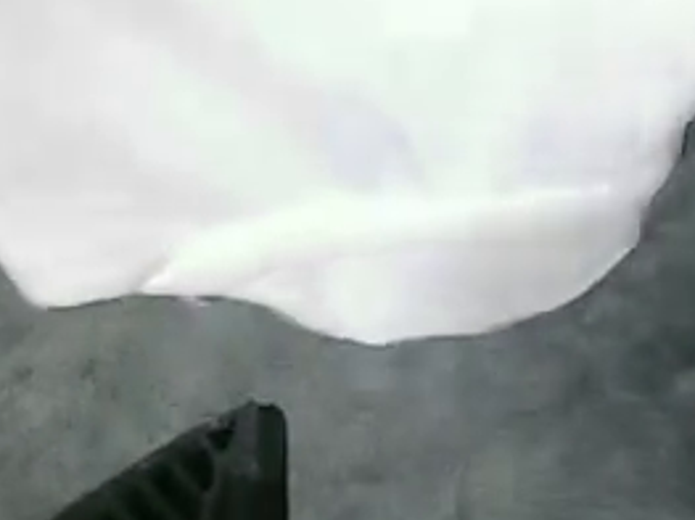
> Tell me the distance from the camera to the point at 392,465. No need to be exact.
I'd say 22 centimetres.
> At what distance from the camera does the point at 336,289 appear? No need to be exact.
20 centimetres from the camera.
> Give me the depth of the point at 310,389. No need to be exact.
It's roughly 21 centimetres from the lens.
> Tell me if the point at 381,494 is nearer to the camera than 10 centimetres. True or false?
False.
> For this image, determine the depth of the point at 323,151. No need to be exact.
Approximately 19 centimetres.
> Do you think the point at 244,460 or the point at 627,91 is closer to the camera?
The point at 244,460, by the look of it.
